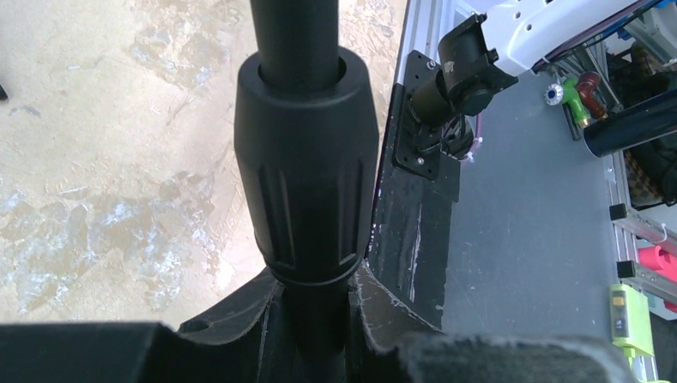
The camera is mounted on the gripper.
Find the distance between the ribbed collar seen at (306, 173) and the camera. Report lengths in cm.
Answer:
Maybe 6.0 cm.
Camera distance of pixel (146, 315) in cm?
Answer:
Pixel (146, 315) sits about 29.9 cm away.
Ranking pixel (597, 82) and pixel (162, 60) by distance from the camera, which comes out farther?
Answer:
Pixel (597, 82) is farther.
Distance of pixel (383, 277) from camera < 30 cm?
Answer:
no
